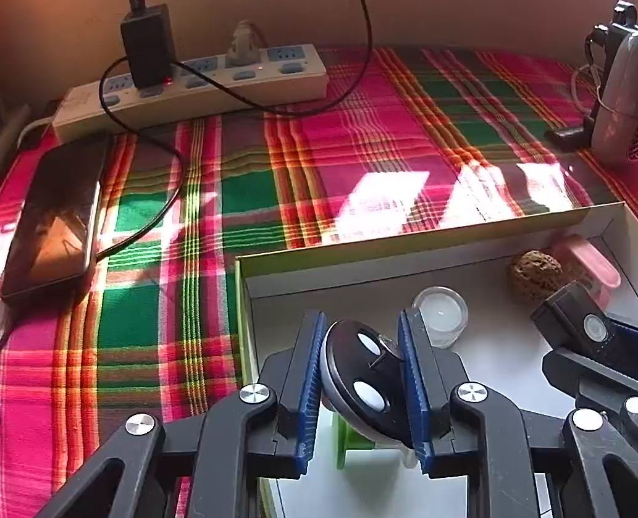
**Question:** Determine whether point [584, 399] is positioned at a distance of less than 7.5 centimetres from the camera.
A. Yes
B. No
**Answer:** B

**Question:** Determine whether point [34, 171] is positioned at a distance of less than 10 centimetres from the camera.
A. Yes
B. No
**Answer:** B

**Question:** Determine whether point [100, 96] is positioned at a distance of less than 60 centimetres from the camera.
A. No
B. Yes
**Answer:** B

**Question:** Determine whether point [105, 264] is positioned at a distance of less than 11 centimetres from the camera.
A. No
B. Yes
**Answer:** A

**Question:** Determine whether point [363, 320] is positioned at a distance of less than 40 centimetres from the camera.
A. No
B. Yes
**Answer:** B

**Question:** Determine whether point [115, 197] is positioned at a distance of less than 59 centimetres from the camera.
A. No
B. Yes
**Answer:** B

